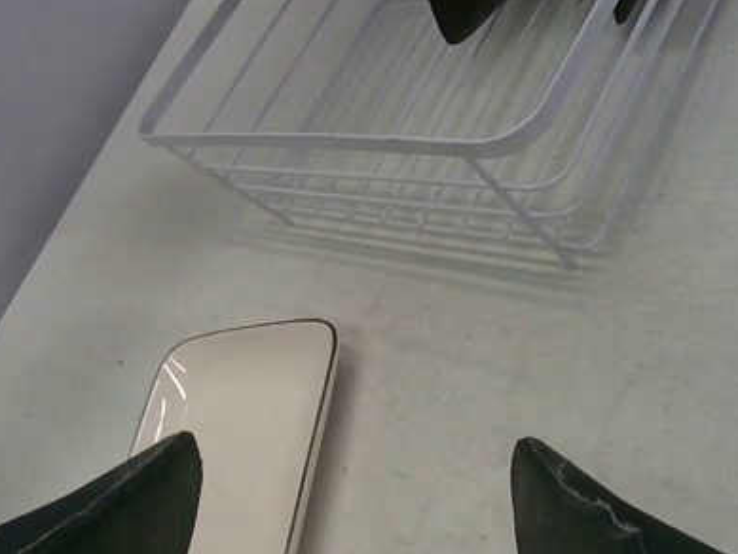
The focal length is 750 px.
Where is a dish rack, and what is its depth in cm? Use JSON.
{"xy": [319, 93], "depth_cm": 59.3}
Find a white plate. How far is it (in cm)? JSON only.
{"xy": [247, 389], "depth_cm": 46.4}
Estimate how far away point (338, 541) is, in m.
0.394
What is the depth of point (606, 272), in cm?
37.1
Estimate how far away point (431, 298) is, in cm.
43.1
